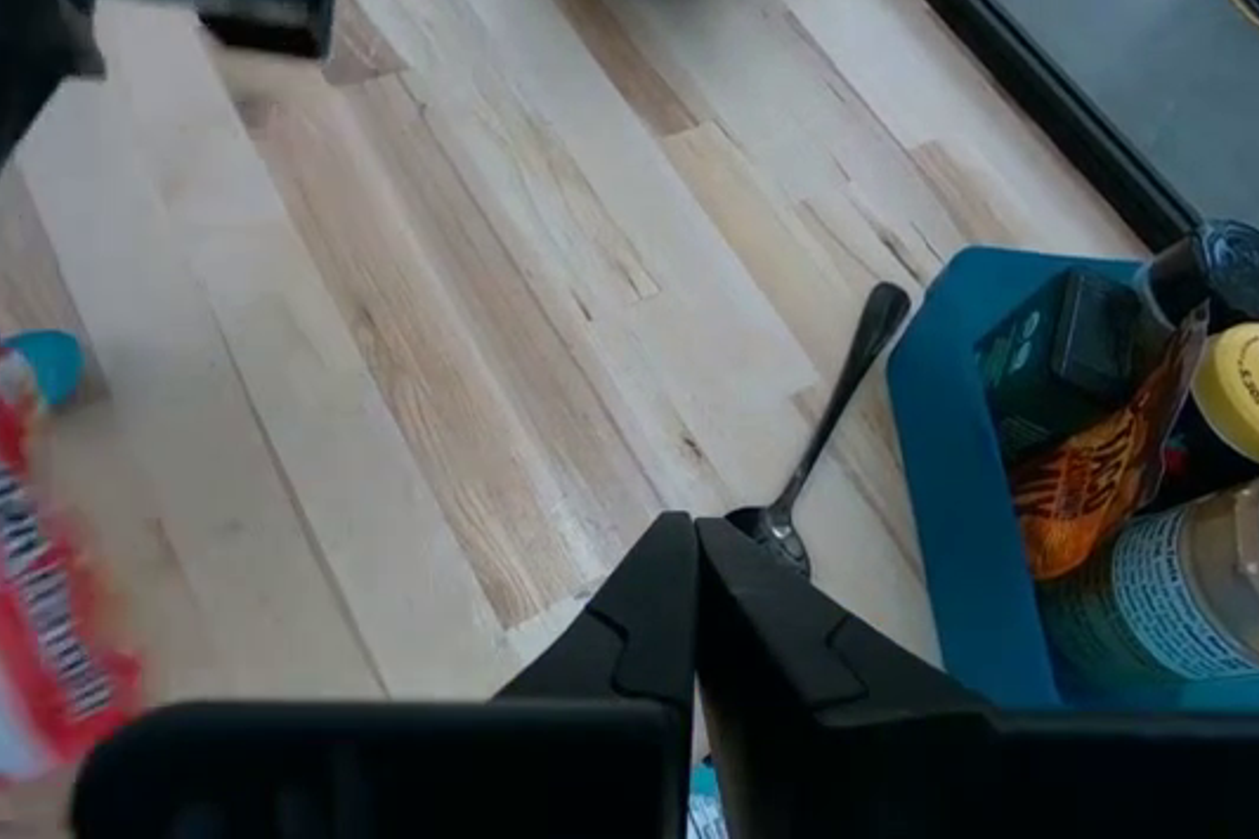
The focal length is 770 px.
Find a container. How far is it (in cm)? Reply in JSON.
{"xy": [1229, 589], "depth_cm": 22.5}
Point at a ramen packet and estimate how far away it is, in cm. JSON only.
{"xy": [1, 674], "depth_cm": 16.5}
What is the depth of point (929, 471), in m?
0.32
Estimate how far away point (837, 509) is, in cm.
32.4
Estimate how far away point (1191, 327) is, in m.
0.24
